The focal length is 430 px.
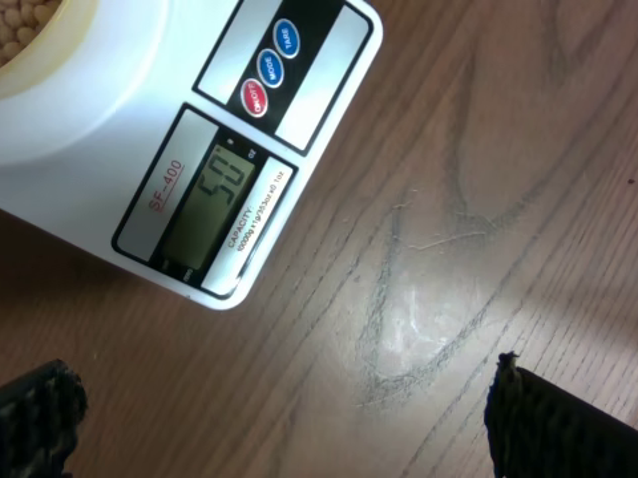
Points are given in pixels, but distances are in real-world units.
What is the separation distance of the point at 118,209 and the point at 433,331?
0.16m

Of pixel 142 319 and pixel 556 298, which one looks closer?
pixel 142 319

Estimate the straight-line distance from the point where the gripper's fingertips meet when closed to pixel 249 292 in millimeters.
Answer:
116

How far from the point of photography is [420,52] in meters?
0.21

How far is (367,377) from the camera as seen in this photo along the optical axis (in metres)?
0.22

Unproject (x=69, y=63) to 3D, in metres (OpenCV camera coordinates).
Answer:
(-0.089, -0.063, 0.147)

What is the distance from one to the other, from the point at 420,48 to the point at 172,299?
17.1 cm

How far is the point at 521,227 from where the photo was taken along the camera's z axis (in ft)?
0.76

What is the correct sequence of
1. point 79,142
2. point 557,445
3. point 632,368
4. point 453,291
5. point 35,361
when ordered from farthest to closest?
point 632,368 → point 453,291 → point 35,361 → point 79,142 → point 557,445

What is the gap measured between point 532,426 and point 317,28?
167 mm

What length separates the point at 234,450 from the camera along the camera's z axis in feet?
0.69

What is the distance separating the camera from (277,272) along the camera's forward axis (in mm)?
209

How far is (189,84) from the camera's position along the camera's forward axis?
17.3cm

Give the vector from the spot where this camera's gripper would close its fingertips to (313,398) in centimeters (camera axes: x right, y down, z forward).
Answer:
(0.4, 4.7, 12.2)

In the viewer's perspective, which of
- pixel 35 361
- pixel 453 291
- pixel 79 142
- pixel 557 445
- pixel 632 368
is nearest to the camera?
pixel 557 445

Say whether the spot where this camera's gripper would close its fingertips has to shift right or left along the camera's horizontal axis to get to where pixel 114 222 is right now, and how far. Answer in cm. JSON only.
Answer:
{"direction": "left", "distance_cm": 7.6}

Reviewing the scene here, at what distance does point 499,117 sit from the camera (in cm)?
22.6

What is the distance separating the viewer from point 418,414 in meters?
0.23

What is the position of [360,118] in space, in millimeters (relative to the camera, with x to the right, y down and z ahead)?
(20, -58, 211)

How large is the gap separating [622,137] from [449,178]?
0.330 ft

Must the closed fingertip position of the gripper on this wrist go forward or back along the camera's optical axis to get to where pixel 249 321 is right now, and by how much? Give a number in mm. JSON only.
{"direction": "forward", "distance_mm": 113}

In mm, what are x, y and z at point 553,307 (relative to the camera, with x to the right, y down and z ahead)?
(126, 37, 240)

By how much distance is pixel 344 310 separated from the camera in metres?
0.22

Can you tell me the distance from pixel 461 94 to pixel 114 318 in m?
0.20

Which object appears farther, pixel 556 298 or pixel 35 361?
pixel 556 298

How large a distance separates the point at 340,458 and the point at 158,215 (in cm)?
15.3

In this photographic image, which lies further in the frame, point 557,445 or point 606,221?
point 606,221
